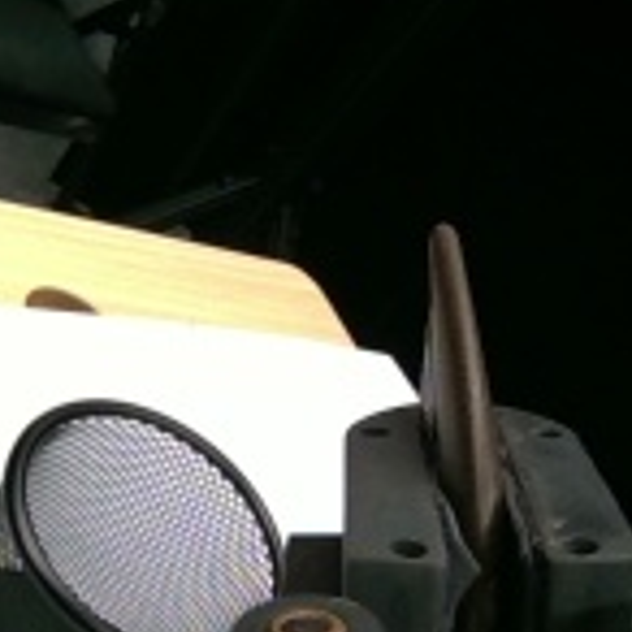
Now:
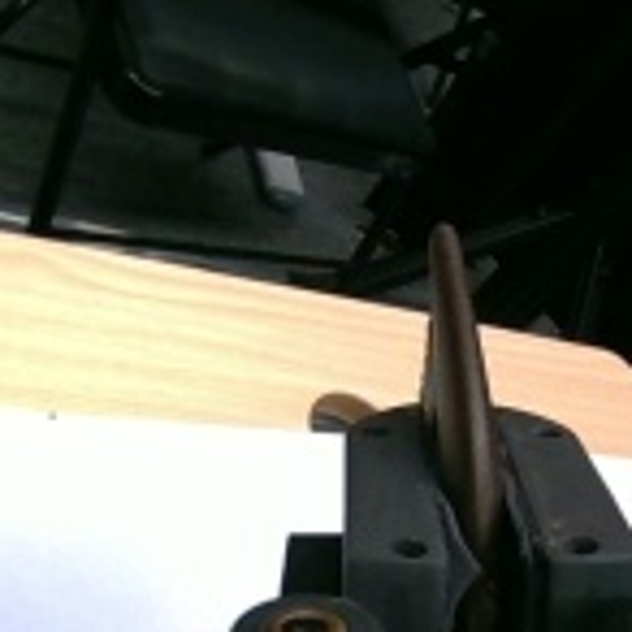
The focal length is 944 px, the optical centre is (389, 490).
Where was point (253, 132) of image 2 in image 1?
out of view
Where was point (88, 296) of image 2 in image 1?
out of view
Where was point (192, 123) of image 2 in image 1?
out of view
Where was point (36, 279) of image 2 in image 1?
out of view
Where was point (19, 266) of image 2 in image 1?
out of view
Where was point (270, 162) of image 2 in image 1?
out of view
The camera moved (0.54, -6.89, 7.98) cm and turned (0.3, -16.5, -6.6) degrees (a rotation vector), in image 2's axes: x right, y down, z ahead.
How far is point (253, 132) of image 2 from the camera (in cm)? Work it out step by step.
Match in image 1: out of view, so can't triangulate
Estimated depth: about 96.0 cm
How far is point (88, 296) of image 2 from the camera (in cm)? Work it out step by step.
Match in image 1: out of view, so can't triangulate
Estimated depth: about 38.3 cm
